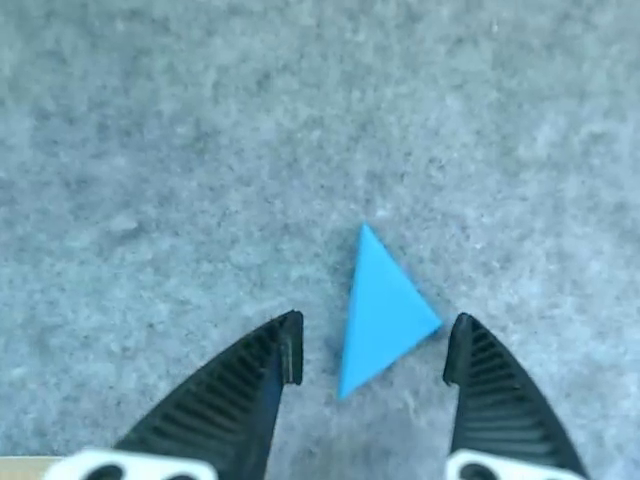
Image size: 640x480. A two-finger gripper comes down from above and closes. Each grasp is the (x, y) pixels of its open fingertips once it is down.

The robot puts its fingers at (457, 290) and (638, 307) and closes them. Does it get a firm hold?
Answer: No

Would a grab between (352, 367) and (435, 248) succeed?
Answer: No

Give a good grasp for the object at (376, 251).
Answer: [[309, 300], [477, 326]]

